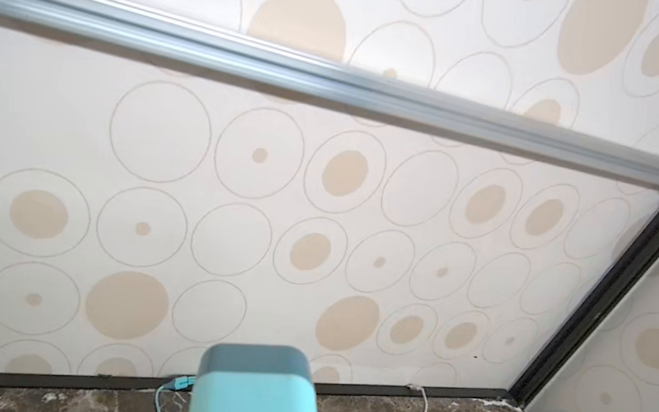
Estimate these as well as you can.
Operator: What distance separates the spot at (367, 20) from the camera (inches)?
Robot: 19.5 inches
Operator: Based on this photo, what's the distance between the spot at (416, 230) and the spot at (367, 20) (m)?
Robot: 0.281 meters
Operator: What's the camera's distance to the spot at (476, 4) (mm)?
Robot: 532 millimeters
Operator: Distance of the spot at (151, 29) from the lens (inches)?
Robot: 15.4 inches
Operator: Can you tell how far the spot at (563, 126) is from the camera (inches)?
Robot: 26.1 inches
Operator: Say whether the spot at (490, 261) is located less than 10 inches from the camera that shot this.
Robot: no
